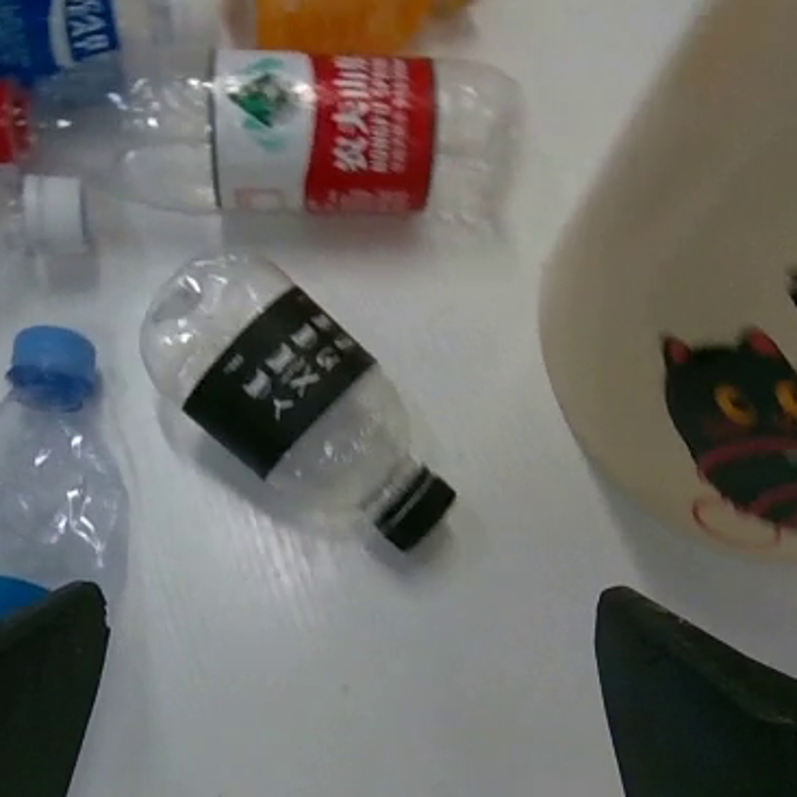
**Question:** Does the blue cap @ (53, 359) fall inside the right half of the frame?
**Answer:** no

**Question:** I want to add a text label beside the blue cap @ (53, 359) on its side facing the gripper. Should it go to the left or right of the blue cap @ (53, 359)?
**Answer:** right

